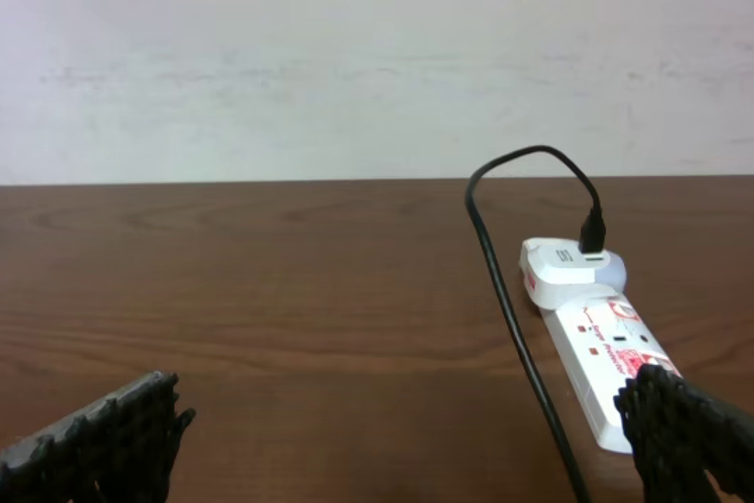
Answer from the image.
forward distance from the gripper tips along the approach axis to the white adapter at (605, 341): 181 mm
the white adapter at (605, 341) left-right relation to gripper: right
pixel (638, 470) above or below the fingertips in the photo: below
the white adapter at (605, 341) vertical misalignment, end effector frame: down by 113 mm
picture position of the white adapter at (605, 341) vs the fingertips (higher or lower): higher
